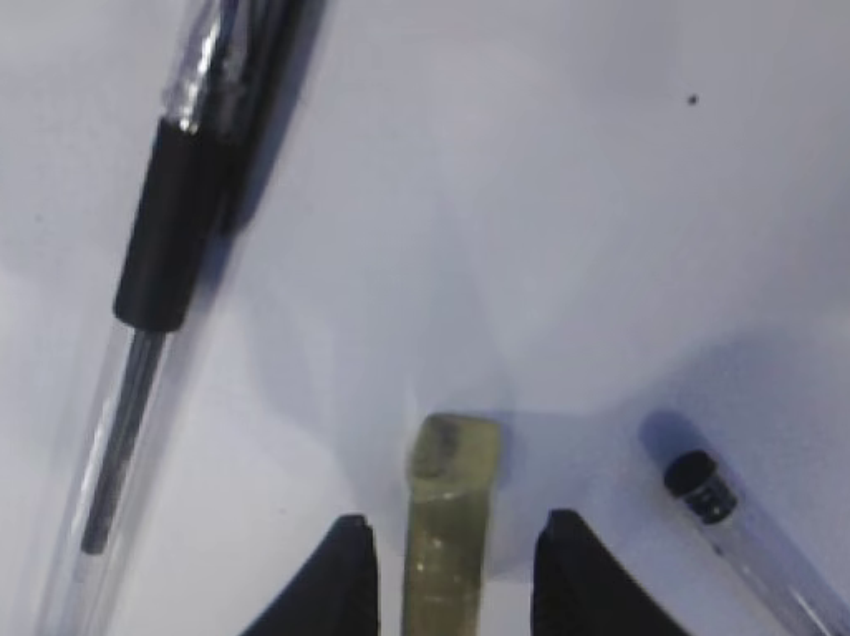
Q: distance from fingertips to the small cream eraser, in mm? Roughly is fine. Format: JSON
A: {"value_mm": 7}
